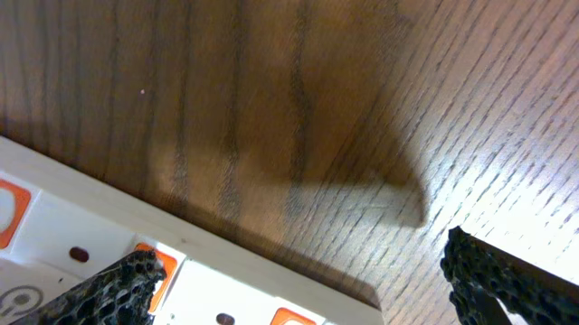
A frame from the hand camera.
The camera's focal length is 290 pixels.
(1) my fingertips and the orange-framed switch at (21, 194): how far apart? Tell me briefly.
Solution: Straight-line range from the fingertips to the orange-framed switch at (21, 194): 3.7 inches.
